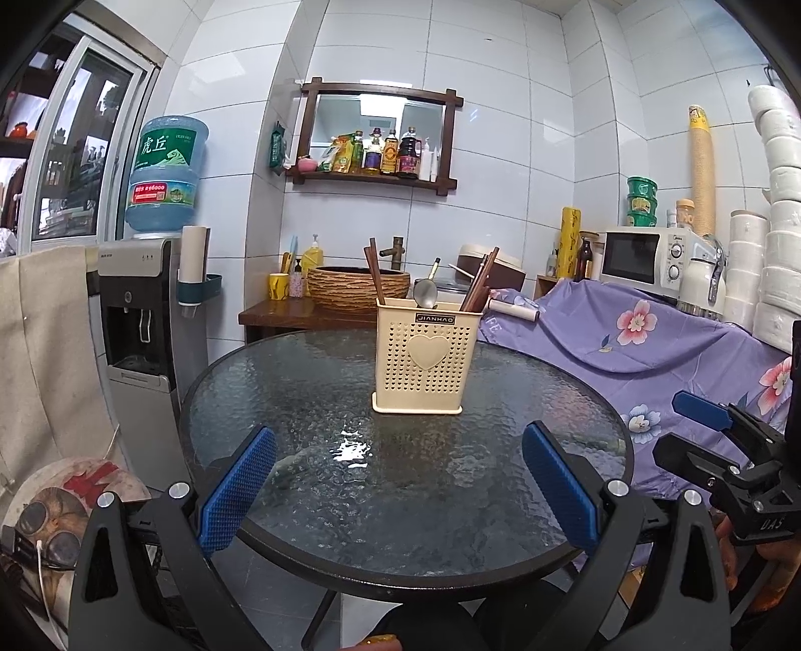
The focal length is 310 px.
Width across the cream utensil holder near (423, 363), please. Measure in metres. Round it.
0.13

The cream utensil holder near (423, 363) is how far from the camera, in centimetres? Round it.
42

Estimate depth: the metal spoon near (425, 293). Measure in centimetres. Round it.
42

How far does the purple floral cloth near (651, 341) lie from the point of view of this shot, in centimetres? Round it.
69

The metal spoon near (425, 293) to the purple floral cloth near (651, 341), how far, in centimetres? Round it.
77

